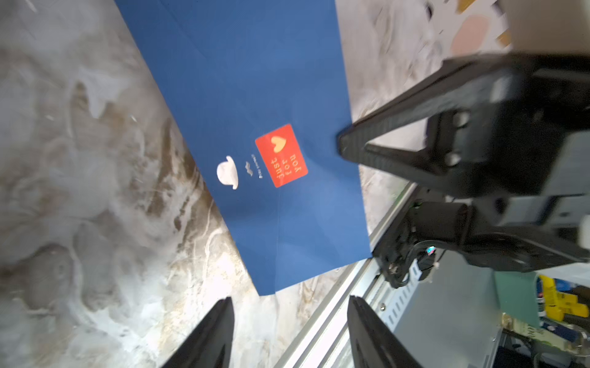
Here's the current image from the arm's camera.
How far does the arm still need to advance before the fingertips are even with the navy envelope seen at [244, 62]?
about 7.2 cm
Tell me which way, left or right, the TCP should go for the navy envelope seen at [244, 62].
left
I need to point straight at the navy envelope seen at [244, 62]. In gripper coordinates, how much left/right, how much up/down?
2.6 cm left / 9.6 cm up
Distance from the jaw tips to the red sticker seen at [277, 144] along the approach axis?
about 7.1 cm
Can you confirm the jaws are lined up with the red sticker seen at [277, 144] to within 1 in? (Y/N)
N
